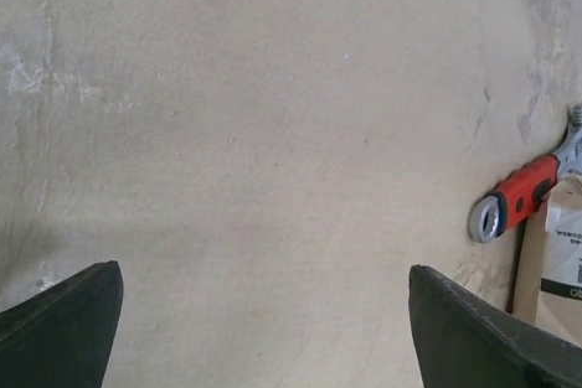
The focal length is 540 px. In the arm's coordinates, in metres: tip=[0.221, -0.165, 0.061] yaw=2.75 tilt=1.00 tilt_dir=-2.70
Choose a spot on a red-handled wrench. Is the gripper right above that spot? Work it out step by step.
Red-handled wrench: pixel (511, 201)
Going straight down, the gripper lands at: (154, 236)
Error right in the image: about 0.286 m
Error up in the image: about -0.027 m, after correcting for the viewing angle (in raw pixels, the point is above the landing spot)
Image right, in the arm's axes = (cos(yaw), sin(yaw)) = (cos(2.75), sin(2.75)) = (-0.924, 0.382)
Image up, in the arm's axes = (-sin(yaw), cos(yaw)) = (-0.382, -0.924)
Move = error right * image right + error up * image up = 0.286 * (-0.924, 0.382) + (-0.027) * (-0.382, -0.924) = (-0.254, 0.134) m
Goal = tip + move = (0.221, -0.165) + (-0.254, 0.134) = (-0.033, -0.031) m
Distance to move = sqrt((-0.254)^2 + 0.134^2) = 0.287 m
Lined up (within 0.02 m)? 0.287 >= 0.02, so no
